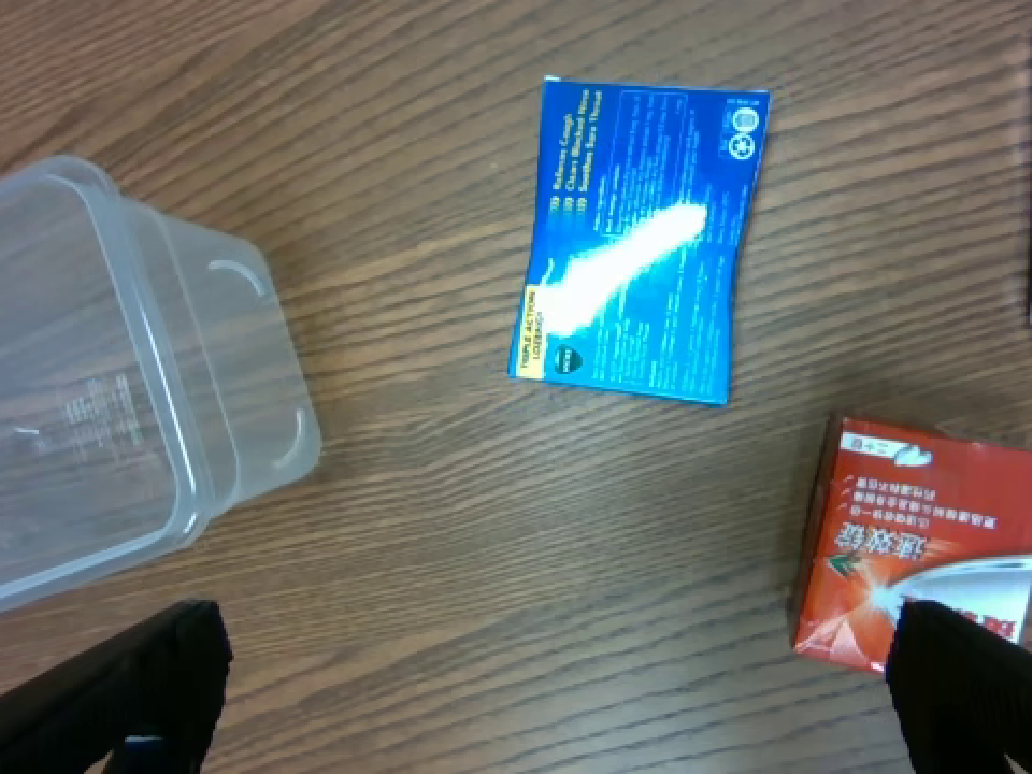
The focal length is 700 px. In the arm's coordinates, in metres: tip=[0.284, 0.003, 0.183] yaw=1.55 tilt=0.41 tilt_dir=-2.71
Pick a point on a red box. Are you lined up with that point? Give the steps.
Red box: at (934, 504)
Where the gripper would land: (640, 443)
Offset right in the picture ≈ 0.100 m
Offset up in the picture ≈ -0.013 m
Picture right, in the arm's axes = (cos(yaw), sin(yaw)) = (cos(1.55), sin(1.55)) = (0.021, 1.000)
Picture up, in the arm's axes = (-sin(yaw), cos(yaw)) = (-1.000, 0.021)
Move = offset right × picture right + offset up × picture up = 0.100 × (0.021, 1.000) + (-0.013) × (-1.000, 0.021) = (0.015, 0.100) m
New position = tip + move = (0.284, 0.003) + (0.015, 0.100) = (0.299, 0.103) m
Length of the move = √(0.015² + 0.100²) = 0.101 m
Lined up (within 0.02 m)? 0.101 ≥ 0.02, so no
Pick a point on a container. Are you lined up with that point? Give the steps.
Container: at (89, 400)
Where the gripper would land: (640, 443)
Offset right in the picture ≈ -0.269 m
Offset up in the picture ≈ 0.011 m
Picture right, in the arm's axes = (cos(yaw), sin(yaw)) = (cos(1.55), sin(1.55)) = (0.021, 1.000)
Picture up, in the arm's axes = (-sin(yaw), cos(yaw)) = (-1.000, 0.021)
Move = offset right × picture right + offset up × picture up = -0.269 × (0.021, 1.000) + 0.011 × (-1.000, 0.021) = (-0.017, -0.269) m
New position = tip + move = (0.284, 0.003) + (-0.017, -0.269) = (0.267, -0.266) m
Length of the move = √((-0.017)² + (-0.269)²) = 0.270 m
Lined up (within 0.02 m)? 0.270 ≥ 0.02, so no
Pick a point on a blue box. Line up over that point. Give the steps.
Blue box: at (652, 149)
Where the gripper would land: (640, 443)
Offset right in the picture ≈ 0.005 m
Offset up in the picture ≈ 0.110 m
Picture right, in the arm's axes = (cos(yaw), sin(yaw)) = (cos(1.55), sin(1.55)) = (0.021, 1.000)
Picture up, in the arm's axes = (-sin(yaw), cos(yaw)) = (-1.000, 0.021)
Move = offset right × picture right + offset up × picture up = 0.005 × (0.021, 1.000) + 0.110 × (-1.000, 0.021) = (-0.110, 0.007) m
New position = tip + move = (0.284, 0.003) + (-0.110, 0.007) = (0.174, 0.010) m
Length of the move = √((-0.110)² + 0.007²) = 0.110 m
Lined up already (within 0.02 m)? 0.110 ≥ 0.02, so no
